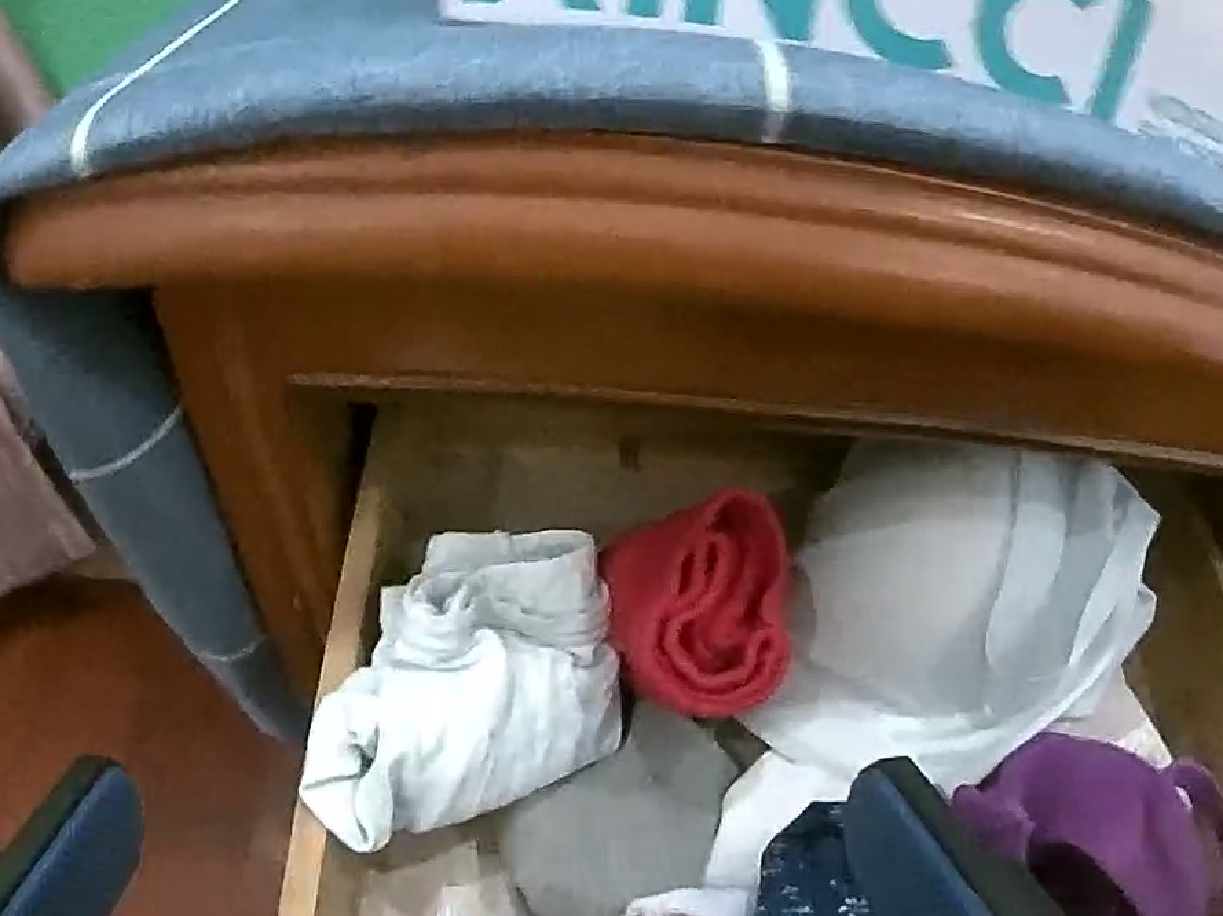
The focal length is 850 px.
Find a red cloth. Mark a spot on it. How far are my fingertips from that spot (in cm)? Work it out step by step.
Where the fingertips would meet: at (493, 740), depth ~ 13.1 cm
Red cloth: at (694, 582), depth ~ 21.1 cm
Forward = object depth - fingertip depth = 21.1 - 13.1 = 8.0 cm
Right of the fingertips ~ 5.1 cm
Down from the fingertips ~ -1.9 cm
Total distance = sqrt(forward**2 + right**2 + down**2) = sqrt(8.0**2 + 5.1**2 + (-1.9)**2) = 9.7 cm
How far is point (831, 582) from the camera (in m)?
0.27
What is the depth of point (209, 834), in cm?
53.2
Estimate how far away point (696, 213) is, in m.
0.14
